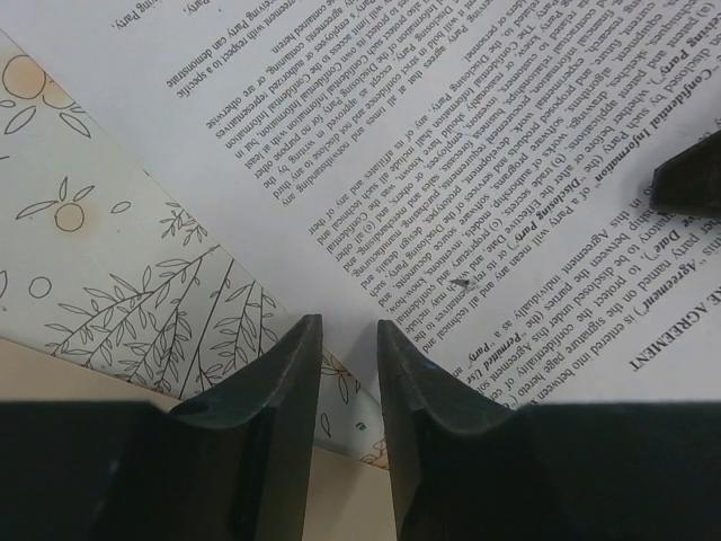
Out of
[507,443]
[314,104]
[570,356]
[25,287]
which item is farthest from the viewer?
[570,356]

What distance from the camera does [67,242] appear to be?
13.1 centimetres

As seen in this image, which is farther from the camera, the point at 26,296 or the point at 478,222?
the point at 478,222

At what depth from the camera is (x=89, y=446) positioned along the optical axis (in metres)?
0.031

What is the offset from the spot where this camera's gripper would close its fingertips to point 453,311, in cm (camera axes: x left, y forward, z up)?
(-3.9, 1.3, 0.4)

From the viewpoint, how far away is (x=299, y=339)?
119mm

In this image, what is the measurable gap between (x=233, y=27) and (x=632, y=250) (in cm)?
16.7

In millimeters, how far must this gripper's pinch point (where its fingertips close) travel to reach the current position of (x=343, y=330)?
5

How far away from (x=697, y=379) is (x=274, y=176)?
0.180 m

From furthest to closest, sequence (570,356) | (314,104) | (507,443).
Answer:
(570,356)
(314,104)
(507,443)

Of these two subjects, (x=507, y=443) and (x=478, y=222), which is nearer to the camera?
(x=507, y=443)

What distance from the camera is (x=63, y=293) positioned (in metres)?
0.131

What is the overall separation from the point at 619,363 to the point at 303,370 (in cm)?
13.9

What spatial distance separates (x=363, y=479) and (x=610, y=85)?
0.177 metres

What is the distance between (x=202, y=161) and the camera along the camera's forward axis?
14.0 centimetres

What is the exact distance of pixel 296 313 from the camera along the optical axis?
0.150 meters

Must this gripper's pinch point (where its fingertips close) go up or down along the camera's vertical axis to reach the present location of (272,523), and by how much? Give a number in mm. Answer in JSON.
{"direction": "down", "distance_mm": 23}

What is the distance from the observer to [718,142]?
4.50 inches

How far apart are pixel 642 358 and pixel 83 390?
0.202 m

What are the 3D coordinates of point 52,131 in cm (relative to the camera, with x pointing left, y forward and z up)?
(8.8, 12.9, 4.2)

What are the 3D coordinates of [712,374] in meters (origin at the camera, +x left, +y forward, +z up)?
(-0.142, 0.172, -0.039)

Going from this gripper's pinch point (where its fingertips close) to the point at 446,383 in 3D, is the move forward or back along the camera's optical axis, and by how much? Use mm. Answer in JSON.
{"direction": "back", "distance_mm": 59}

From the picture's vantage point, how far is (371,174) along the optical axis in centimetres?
15.5

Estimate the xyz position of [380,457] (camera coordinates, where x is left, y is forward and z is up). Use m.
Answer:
(-0.010, 0.159, -0.066)

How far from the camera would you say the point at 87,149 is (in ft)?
0.432

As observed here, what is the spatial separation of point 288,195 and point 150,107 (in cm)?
5.0

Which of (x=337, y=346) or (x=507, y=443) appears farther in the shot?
(x=337, y=346)
